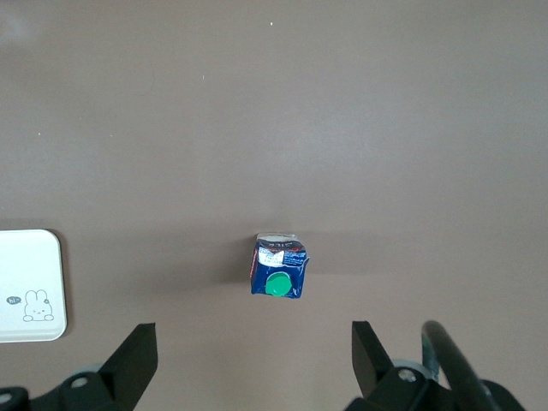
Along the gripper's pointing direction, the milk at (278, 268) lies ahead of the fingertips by 10 in.
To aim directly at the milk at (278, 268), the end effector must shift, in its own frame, down.
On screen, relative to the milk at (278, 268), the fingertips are lower.
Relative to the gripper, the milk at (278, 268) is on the right.
